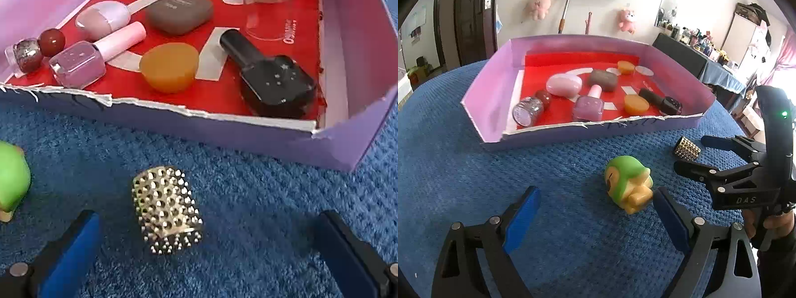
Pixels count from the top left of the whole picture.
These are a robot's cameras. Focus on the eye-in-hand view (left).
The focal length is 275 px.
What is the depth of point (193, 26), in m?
0.206
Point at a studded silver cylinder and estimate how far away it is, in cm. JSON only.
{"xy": [167, 210], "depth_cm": 10.3}
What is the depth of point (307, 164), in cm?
12.9
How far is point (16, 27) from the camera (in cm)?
22.1
